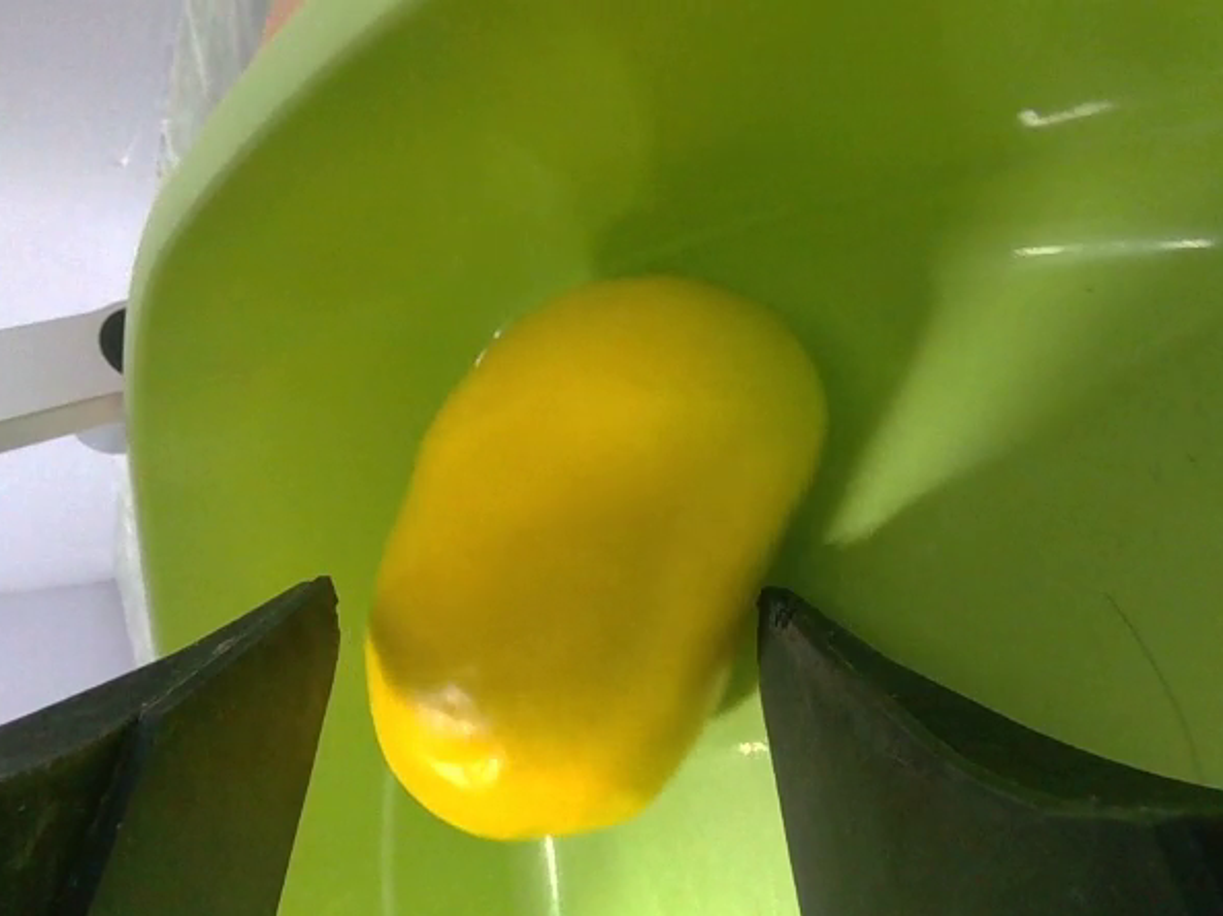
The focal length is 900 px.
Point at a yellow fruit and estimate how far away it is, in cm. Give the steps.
Pixel: (597, 537)
Edge pixels: (466, 830), (688, 283)
Apparent size = sqrt((688 - 466)^2 + (830 - 283)^2) = 590 px
True size ≈ 9.1 cm
Depth = focal length * true size / apparent size = 900 * 9.1 / 590 = 13.9 cm
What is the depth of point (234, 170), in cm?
10.7
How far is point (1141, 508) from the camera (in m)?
0.10
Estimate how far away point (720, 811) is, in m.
0.17
